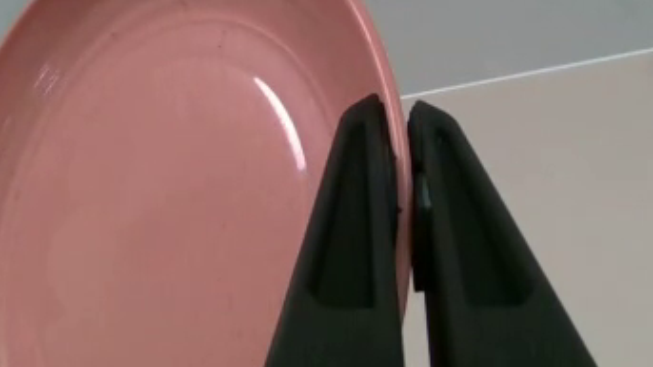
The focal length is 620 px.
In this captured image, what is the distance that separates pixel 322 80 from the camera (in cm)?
13.8

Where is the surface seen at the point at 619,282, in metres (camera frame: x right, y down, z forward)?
(0.207, 0.070, 0.438)

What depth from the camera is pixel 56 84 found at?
18.5cm

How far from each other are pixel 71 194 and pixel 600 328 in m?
0.361

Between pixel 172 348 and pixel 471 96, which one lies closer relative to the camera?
pixel 172 348

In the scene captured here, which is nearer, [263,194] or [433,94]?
[263,194]

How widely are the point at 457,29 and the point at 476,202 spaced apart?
2.236ft

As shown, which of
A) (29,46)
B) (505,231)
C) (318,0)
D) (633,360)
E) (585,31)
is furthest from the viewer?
(585,31)

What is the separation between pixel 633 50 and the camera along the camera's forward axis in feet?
2.203

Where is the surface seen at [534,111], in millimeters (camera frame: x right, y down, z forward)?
(222, -77, 656)

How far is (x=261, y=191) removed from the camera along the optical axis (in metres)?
0.147

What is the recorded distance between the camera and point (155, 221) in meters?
0.162

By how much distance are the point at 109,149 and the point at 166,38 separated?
0.112 feet

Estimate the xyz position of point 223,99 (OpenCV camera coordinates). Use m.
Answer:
(-0.026, -0.021, 0.156)

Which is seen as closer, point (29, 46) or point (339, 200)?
point (339, 200)

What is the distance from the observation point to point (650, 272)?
0.433 meters

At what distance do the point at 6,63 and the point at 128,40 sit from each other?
4.0 centimetres

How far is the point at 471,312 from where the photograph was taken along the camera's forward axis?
77 mm

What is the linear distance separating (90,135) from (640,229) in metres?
0.424

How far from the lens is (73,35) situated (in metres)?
0.179

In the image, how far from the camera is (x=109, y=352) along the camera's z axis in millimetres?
161

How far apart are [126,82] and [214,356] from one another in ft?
0.259

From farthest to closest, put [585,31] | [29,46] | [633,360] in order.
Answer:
[585,31]
[633,360]
[29,46]
